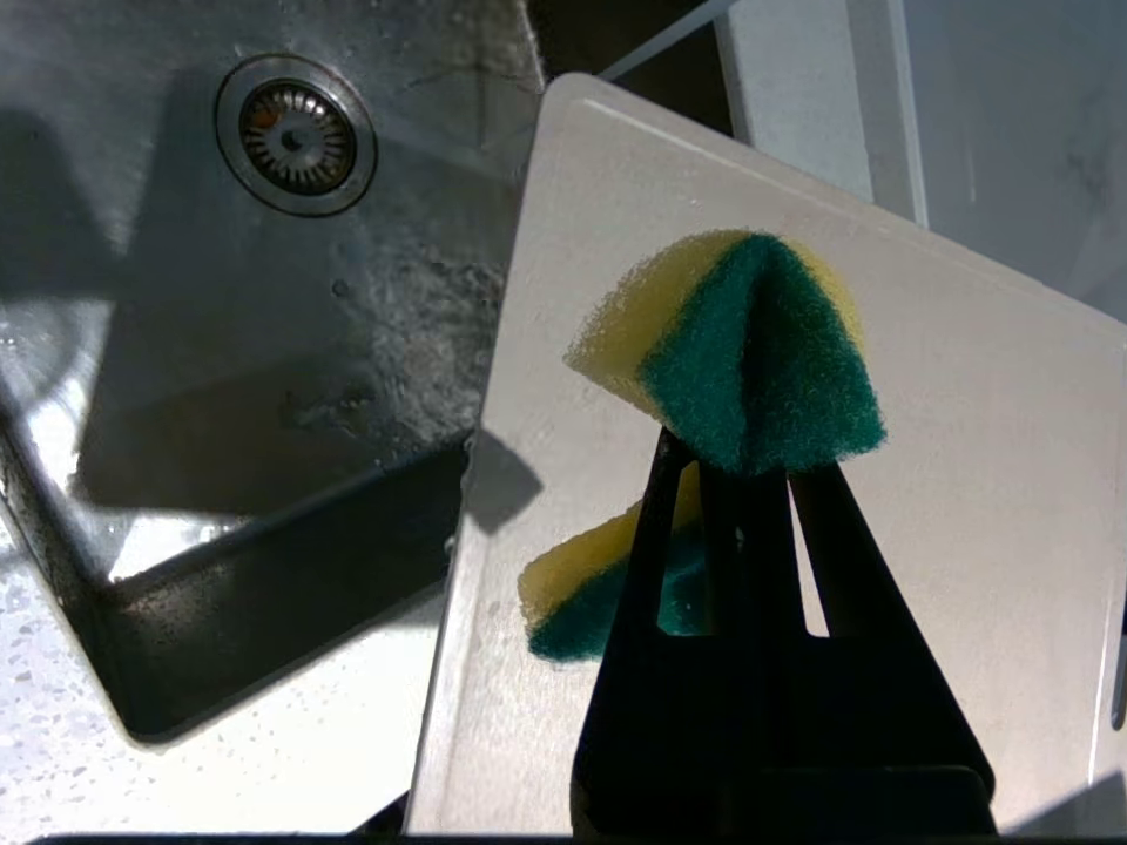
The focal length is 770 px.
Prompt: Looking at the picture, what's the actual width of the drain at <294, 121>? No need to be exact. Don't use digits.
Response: One hundred ten millimetres

